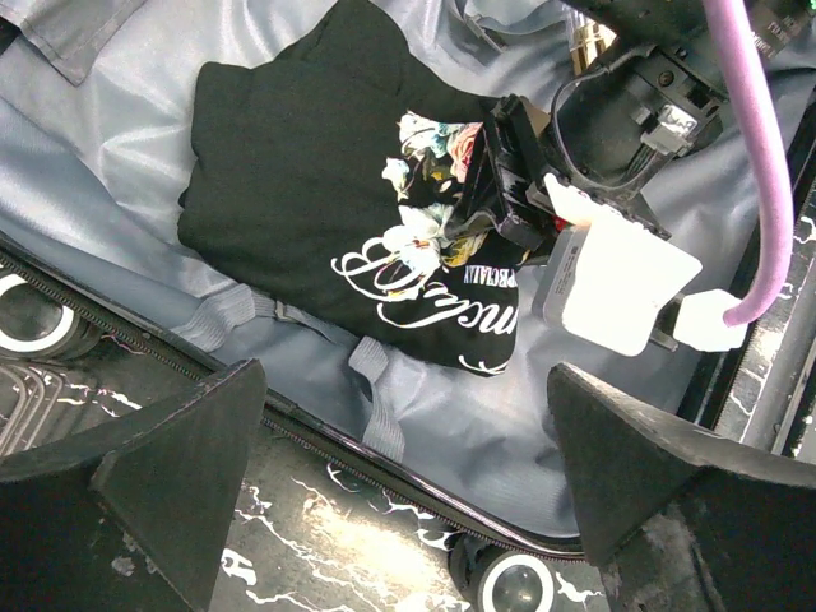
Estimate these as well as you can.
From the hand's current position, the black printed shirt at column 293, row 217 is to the left.
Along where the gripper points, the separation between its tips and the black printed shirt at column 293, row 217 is 0.16 meters.
